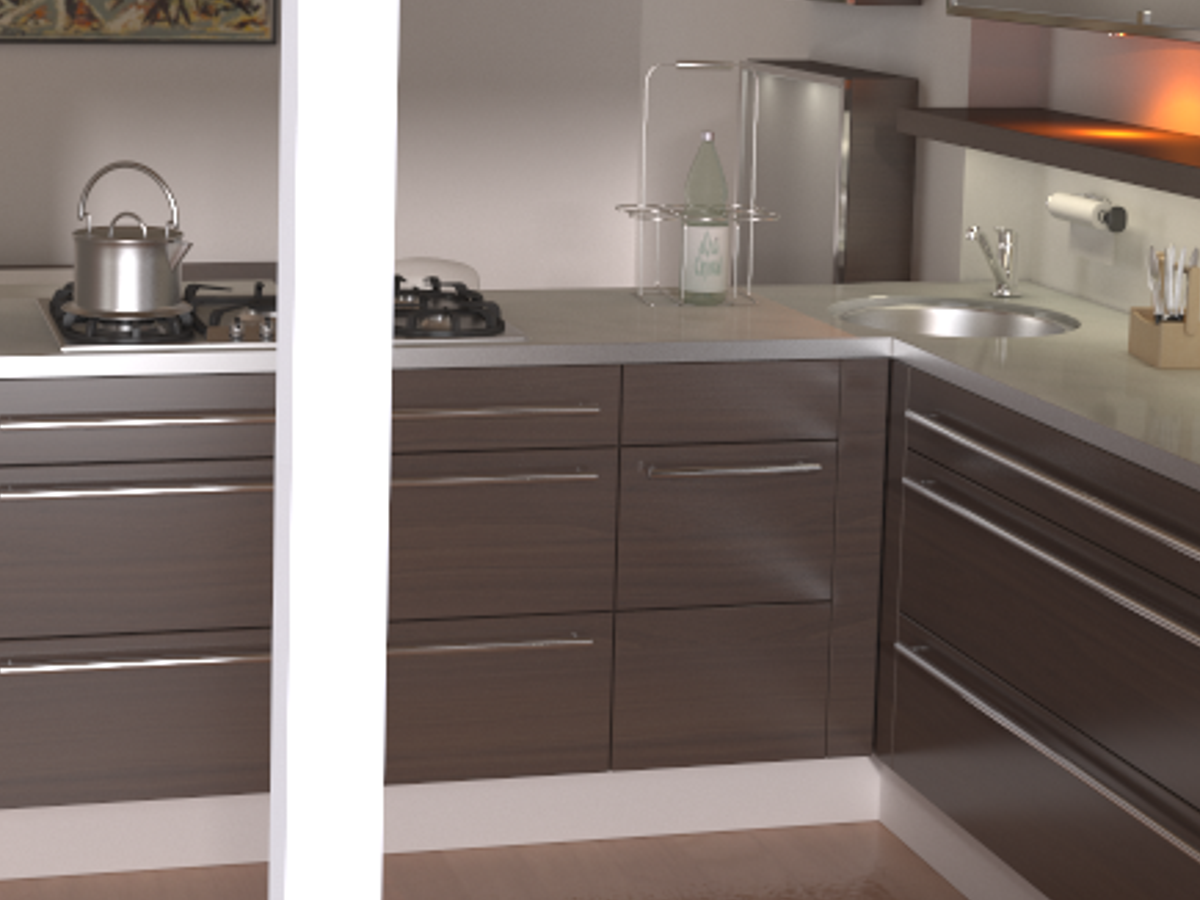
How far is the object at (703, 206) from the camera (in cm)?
457.4
